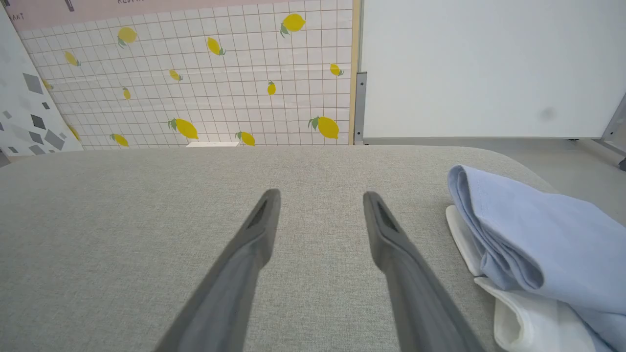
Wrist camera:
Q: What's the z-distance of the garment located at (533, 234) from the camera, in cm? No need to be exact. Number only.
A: 21
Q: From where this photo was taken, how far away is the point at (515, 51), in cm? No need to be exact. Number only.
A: 90
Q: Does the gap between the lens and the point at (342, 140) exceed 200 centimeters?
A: no
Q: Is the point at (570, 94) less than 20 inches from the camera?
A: no
